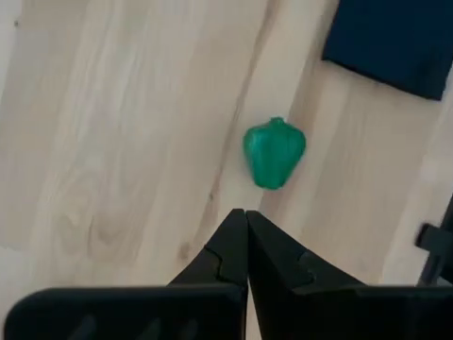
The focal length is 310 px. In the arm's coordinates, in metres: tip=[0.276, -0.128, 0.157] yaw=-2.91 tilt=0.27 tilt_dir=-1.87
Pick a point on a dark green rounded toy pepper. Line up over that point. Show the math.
Dark green rounded toy pepper: at (273, 140)
Where the gripper would land: (206, 172)
Offset right in the picture ≈ 0.053 m
Offset up in the picture ≈ 0.030 m
Picture right, in the arm's axes = (cos(yaw), sin(yaw)) = (cos(-2.91), sin(-2.91)) = (-0.973, -0.230)
Picture up, in the arm's axes = (-sin(yaw), cos(yaw)) = (0.230, -0.973)
Move = offset right × picture right + offset up × picture up = 0.053 × (-0.973, -0.230) + 0.030 × (0.230, -0.973) = (-0.045, -0.041) m
New position = tip + move = (0.276, -0.128) + (-0.045, -0.041) = (0.231, -0.169) m
Length of the move = √((-0.045)² + (-0.041)²) = 0.061 m
Already lined up (within 0.02 m)? 0.061 ≥ 0.02, so no
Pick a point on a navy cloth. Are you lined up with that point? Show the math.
Navy cloth: at (394, 38)
Where the gripper would land: (206, 172)
Offset right in the picture ≈ 0.165 m
Offset up in the picture ≈ 0.117 m
Picture right, in the arm's axes = (cos(yaw), sin(yaw)) = (cos(-2.91), sin(-2.91)) = (-0.973, -0.230)
Picture up, in the arm's axes = (-sin(yaw), cos(yaw)) = (0.230, -0.973)
Move = offset right × picture right + offset up × picture up = 0.165 × (-0.973, -0.230) + 0.117 × (0.230, -0.973) = (-0.134, -0.152) m
New position = tip + move = (0.276, -0.128) + (-0.134, -0.152) = (0.142, -0.280) m
Length of the move = √((-0.134)² + (-0.152)²) = 0.203 m
Lined up (within 0.02 m)? 0.203 ≥ 0.02, so no
